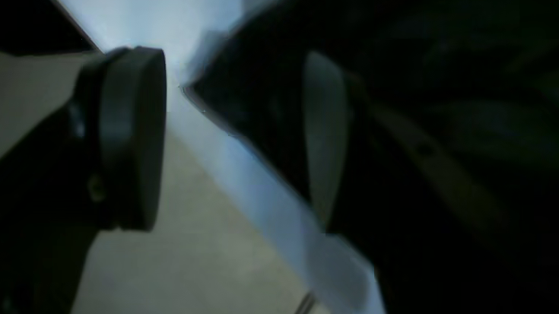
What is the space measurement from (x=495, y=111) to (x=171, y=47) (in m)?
0.151

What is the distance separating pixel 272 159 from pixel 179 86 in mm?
65

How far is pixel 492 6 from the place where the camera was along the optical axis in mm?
153

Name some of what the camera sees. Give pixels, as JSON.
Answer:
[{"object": "dark cloth", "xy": [503, 72]}]

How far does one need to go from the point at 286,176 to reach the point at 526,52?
10.8cm

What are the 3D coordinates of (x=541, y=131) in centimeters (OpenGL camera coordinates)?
(9.0, 1.0, -15.7)

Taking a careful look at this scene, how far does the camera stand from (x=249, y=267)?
114.4 cm

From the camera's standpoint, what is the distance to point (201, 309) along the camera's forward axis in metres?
1.260

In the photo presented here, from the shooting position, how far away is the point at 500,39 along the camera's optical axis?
0.154m

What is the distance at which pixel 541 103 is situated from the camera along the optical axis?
156 mm

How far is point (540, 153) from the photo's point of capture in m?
0.157

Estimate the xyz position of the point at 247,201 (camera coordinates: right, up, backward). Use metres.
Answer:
(-0.018, -0.023, -0.222)

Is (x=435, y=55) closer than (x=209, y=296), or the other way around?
(x=435, y=55)

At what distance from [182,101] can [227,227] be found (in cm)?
94.5

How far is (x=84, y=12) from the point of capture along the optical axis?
0.229 meters

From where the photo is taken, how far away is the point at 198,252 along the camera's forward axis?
1.200m

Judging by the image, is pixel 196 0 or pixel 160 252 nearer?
pixel 196 0

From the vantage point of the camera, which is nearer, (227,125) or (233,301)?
(227,125)
